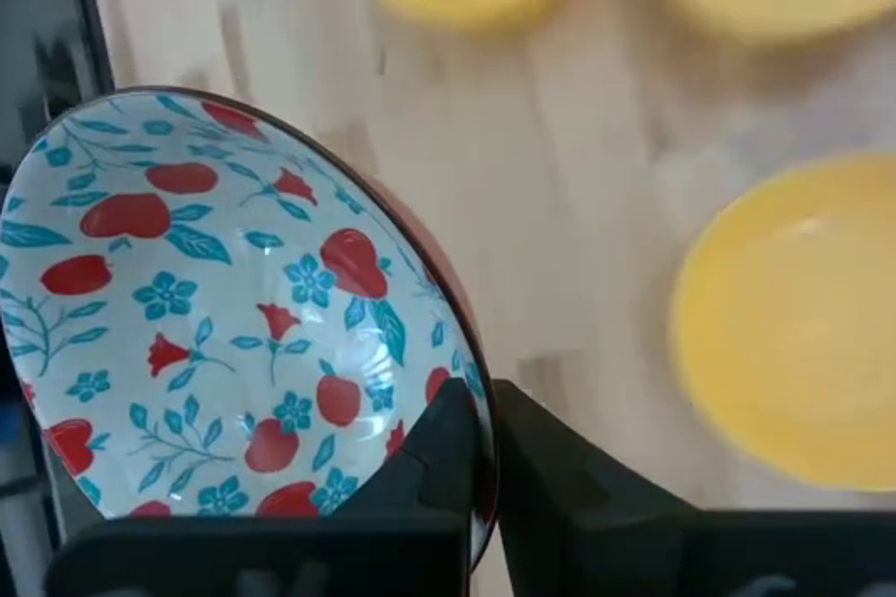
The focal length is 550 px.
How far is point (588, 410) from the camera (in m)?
0.274
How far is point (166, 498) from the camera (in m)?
0.146
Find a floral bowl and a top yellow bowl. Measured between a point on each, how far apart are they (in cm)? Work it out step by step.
Floral bowl: pixel (240, 329), depth ≈ 15.5 cm
Top yellow bowl: pixel (817, 301), depth ≈ 23.2 cm
Gap in the image plane ≈ 22.1 cm
Depth gap = 23.2 - 15.5 = 7.7 cm
Distance = √(gap in the image plane² + depth gap²) = √(22.1² + 7.7²) = 23.4 cm
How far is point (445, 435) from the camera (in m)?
0.079
